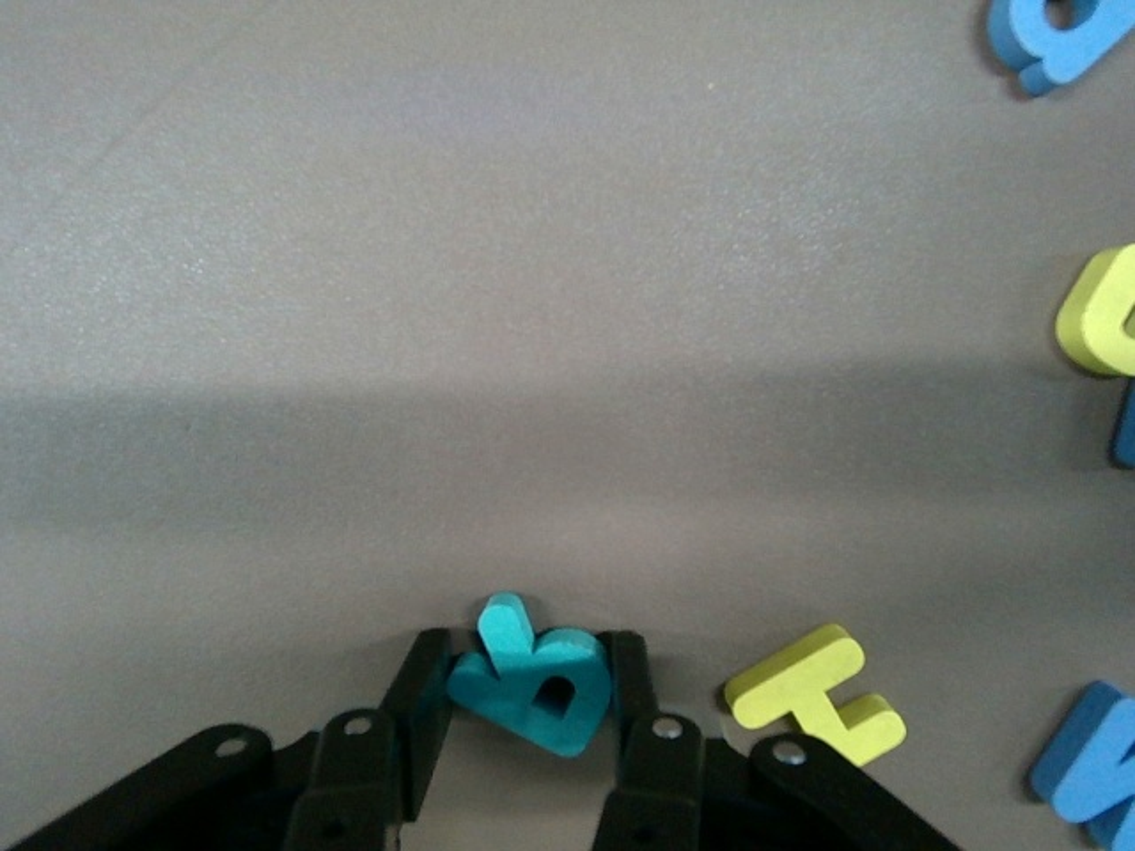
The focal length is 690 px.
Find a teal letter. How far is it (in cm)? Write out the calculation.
Pixel: (531, 681)
Edge pixels: (509, 730), (562, 627)
Apparent size = √((562 - 509)² + (730 - 627)²) = 116 px
True size ≈ 2.4 cm
Distance from the camera = focal length × true size / apparent size = 690 × 2.4 / 116 = 14.3 cm
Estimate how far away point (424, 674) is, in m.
0.138
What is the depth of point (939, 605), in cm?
15.7
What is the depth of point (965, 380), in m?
0.150
